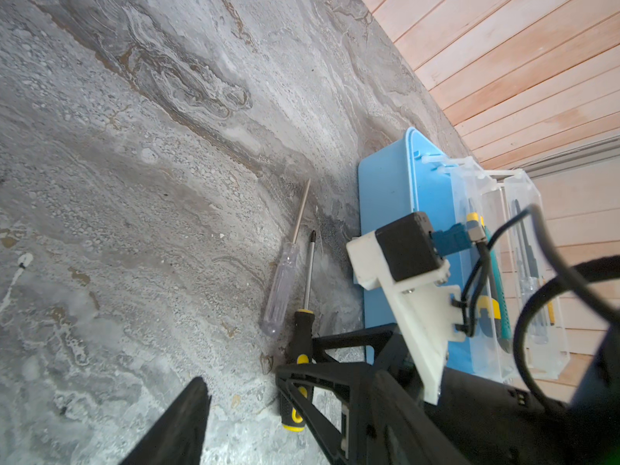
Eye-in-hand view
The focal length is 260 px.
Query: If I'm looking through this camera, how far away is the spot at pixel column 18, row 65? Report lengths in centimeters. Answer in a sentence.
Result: The camera is separated from the spot at pixel column 18, row 65 by 13.3 centimeters.
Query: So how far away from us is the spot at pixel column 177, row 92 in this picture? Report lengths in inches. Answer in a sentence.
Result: The spot at pixel column 177, row 92 has a depth from the camera of 7.6 inches.
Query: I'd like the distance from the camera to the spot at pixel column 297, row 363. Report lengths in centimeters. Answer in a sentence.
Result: The distance from the camera to the spot at pixel column 297, row 363 is 20.4 centimeters.
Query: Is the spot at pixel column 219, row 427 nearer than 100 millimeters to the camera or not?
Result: no
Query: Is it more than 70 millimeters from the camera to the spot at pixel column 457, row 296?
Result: yes
